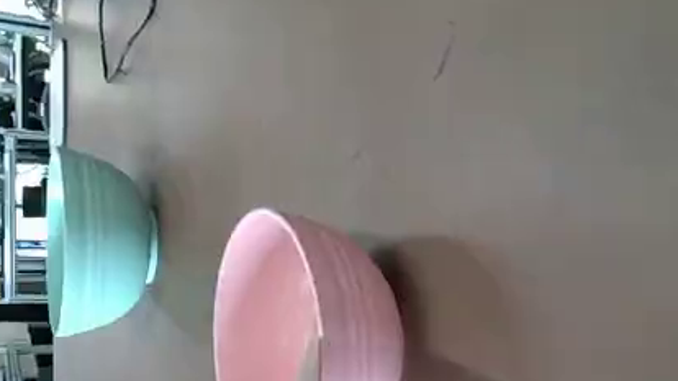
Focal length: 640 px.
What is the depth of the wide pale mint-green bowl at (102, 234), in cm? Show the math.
Actual size ≈ 16.2 cm
Edges: (103, 162), (103, 324)
Size in the image = 324 − 162 = 162 px
Depth = focal length × actual size ÷ size in the image = 640 × 16.2 ÷ 162 = 64.0 cm
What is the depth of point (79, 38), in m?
1.19
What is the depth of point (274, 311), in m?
0.32
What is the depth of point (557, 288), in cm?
20.3
